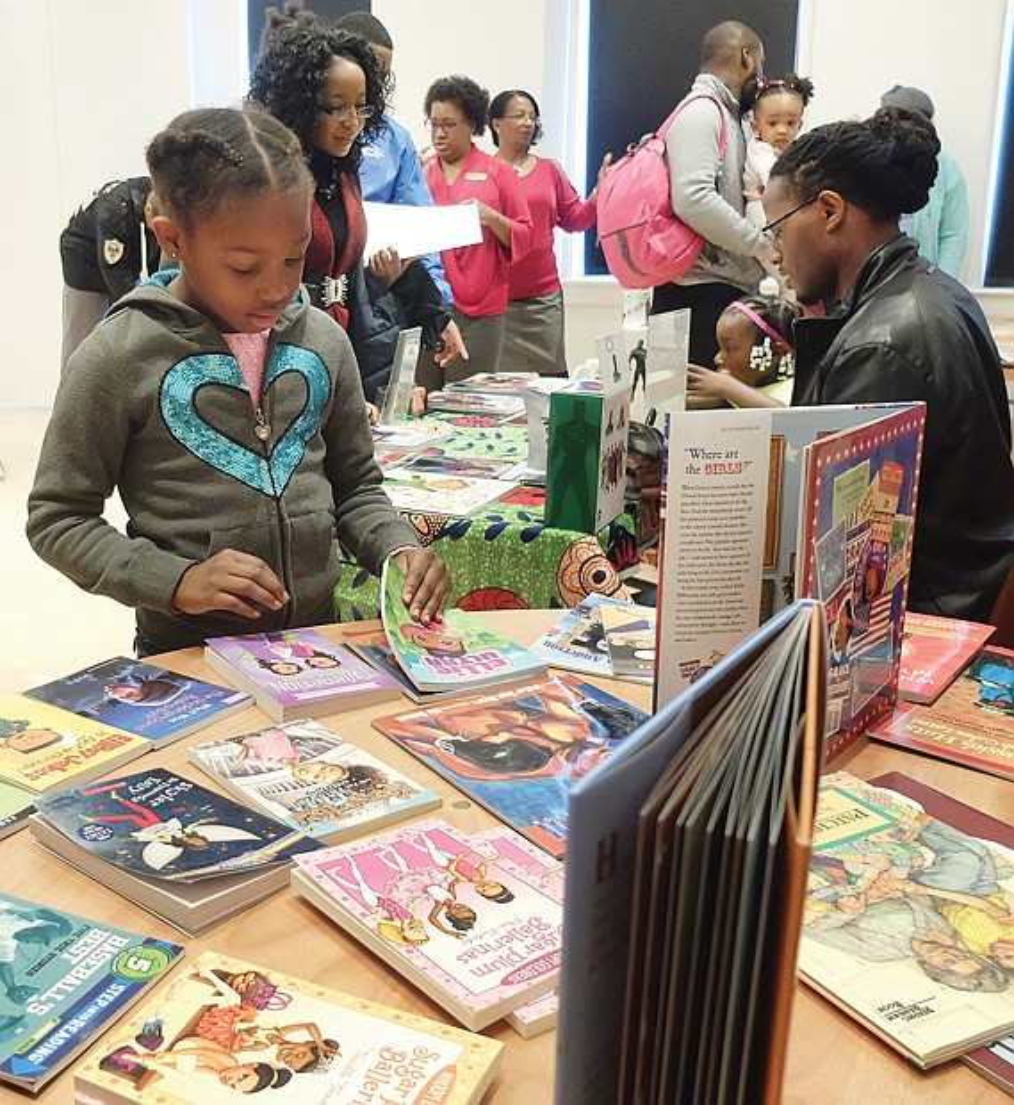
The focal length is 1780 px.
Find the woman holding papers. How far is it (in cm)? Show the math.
Pixel: (332, 147)
Endpoints: (300, 29), (385, 382)
Size in the image = sqrt((385 - 300)**2 + (382 - 29)**2) = 363 px
Physical size ~ 61.6 cm
Depth = focal length * physical size / size in the image = 1780 * 61.6 / 363 = 302.1 cm
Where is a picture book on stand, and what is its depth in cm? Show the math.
Pixel: (792, 542)
Endpoints: (788, 410), (831, 756)
Size in the image = sqrt((831 - 788)**2 + (756 - 410)**2) = 349 px
Physical size ~ 34.6 cm
Depth = focal length * physical size / size in the image = 1780 * 34.6 / 349 = 176.5 cm
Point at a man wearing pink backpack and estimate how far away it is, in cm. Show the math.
Pixel: (713, 184)
Endpoints: (703, 362), (731, 20)
Size in the image = sqrt((731 - 703)**2 + (362 - 20)**2) = 343 px
Physical size ~ 75.0 cm
Depth = focal length * physical size / size in the image = 1780 * 75.0 / 343 = 389.2 cm
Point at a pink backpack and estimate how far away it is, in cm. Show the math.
Pixel: (647, 212)
Endpoints: (635, 286), (683, 100)
Size in the image = sqrt((683 - 635)**2 + (286 - 100)**2) = 192 px
Physical size ~ 41.9 cm
Depth = focal length * physical size / size in the image = 1780 * 41.9 / 192 = 388.4 cm
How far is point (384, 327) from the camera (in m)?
3.245
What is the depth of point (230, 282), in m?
2.022
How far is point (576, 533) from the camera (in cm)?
247.2
